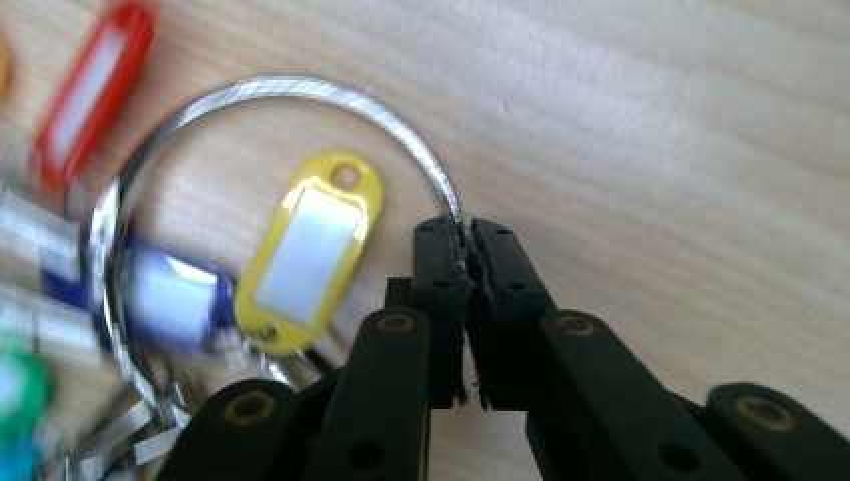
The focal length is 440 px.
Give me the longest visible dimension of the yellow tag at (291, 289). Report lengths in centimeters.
5.3
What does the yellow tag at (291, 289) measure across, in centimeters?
2.3
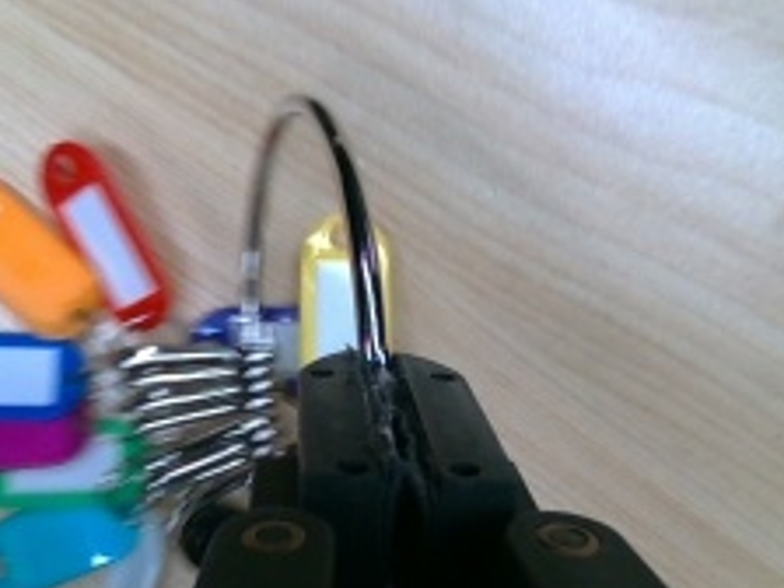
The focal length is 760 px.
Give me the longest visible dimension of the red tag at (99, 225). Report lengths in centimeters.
4.7
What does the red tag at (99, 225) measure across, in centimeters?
1.3
